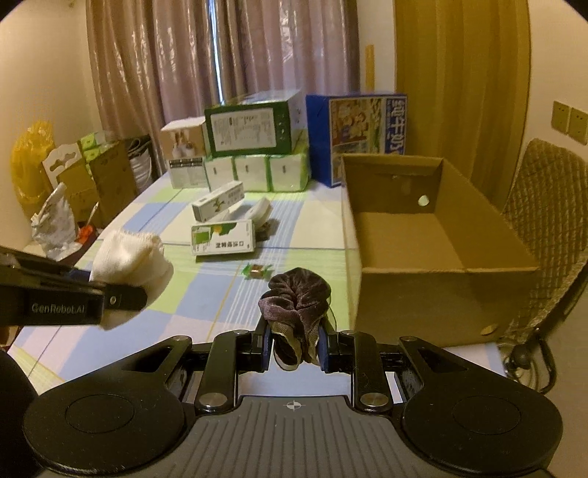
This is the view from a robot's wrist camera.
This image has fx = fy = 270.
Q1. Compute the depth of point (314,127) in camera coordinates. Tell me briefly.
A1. The estimated depth of point (314,127) from the camera is 0.613m.

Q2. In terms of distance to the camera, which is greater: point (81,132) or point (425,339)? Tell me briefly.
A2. Ranking point (81,132) and point (425,339) by depth, the farther comes out as point (81,132).

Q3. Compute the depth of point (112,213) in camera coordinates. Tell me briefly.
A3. Measured from the camera, point (112,213) is 1.213m away.

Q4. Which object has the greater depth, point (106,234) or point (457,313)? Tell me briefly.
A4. From the camera's viewpoint, the farther of point (106,234) and point (457,313) is point (106,234).

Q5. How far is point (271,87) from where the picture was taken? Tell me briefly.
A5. The distance from the camera to point (271,87) is 1.396m.

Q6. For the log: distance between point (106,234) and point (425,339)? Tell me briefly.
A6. The distance of point (106,234) from point (425,339) is about 0.705m.

